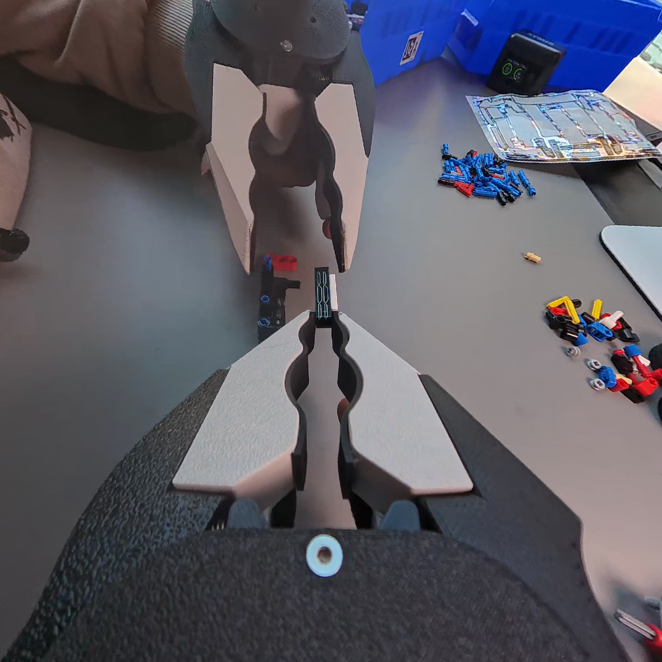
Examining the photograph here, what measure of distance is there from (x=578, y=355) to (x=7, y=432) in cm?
34.9

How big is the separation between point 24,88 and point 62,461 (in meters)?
0.30

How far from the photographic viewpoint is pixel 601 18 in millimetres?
448

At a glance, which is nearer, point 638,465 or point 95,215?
point 638,465

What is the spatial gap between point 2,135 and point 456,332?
33.0 cm

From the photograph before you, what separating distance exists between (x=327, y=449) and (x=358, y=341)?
80 mm

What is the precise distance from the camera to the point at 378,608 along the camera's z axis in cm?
4.2

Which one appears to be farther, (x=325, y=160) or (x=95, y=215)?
(x=95, y=215)

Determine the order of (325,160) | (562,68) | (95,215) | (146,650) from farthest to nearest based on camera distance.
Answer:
1. (562,68)
2. (95,215)
3. (325,160)
4. (146,650)

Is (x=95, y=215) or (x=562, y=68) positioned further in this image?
(x=562, y=68)

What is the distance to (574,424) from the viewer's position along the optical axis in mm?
196

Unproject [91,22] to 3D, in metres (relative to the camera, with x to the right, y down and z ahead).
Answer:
(-0.166, -0.213, 0.218)

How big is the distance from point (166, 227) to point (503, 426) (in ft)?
0.87

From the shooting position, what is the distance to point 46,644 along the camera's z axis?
1.61 inches

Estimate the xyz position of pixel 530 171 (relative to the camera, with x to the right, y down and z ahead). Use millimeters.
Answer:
(229, -182, 362)

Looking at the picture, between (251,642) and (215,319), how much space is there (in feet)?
0.57

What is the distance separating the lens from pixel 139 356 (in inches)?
6.74

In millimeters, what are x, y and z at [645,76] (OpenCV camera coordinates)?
(3226, -2604, 3296)

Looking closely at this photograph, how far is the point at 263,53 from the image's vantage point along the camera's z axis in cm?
16.2

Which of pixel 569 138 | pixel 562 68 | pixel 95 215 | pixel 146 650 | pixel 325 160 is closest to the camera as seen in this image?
pixel 146 650

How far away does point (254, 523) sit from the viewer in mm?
55

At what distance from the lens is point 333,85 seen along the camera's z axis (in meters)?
0.17

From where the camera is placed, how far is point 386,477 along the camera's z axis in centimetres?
6.5
